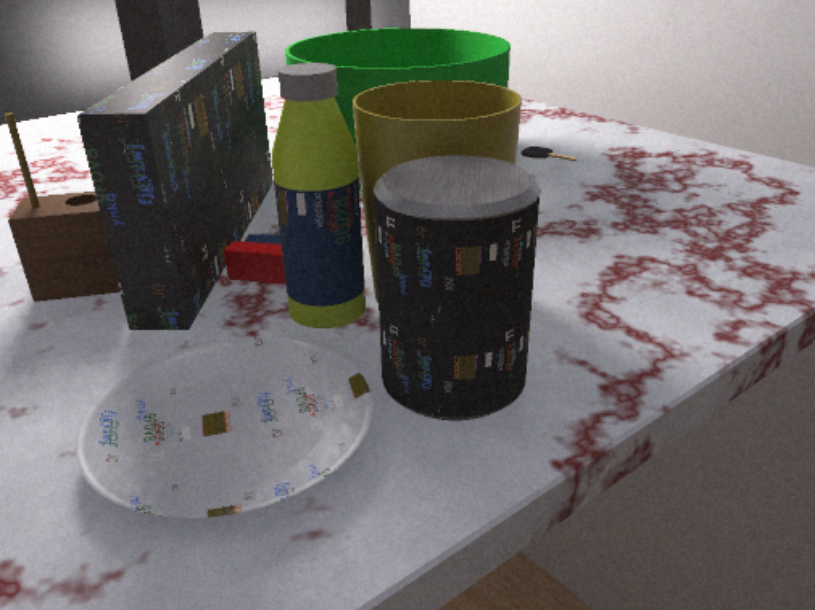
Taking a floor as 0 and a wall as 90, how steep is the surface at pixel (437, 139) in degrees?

88°

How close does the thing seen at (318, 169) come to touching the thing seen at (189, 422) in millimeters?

31 mm

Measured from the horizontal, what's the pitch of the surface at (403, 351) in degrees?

90°

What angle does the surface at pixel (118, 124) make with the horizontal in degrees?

89°

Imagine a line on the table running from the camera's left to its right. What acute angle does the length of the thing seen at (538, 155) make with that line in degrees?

38°

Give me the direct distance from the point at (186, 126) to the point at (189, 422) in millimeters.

180 mm

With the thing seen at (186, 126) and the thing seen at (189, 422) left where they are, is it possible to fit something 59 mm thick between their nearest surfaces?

No

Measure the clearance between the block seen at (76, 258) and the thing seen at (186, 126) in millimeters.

13 mm

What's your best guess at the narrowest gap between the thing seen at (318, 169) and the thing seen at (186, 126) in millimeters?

55 mm

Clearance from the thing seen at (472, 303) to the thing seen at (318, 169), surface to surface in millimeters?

48 mm

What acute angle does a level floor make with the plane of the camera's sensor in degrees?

61°

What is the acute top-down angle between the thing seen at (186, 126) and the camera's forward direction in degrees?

3°

